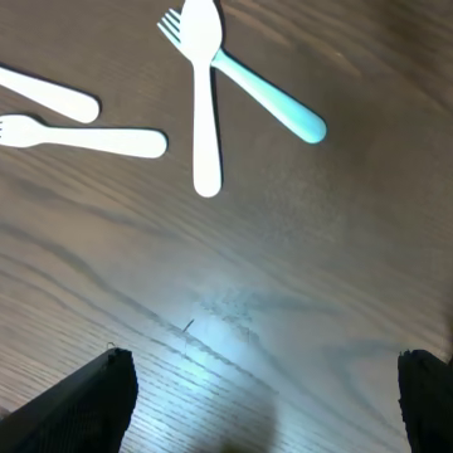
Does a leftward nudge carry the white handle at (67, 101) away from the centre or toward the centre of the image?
away from the centre
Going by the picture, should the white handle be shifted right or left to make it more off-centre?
left
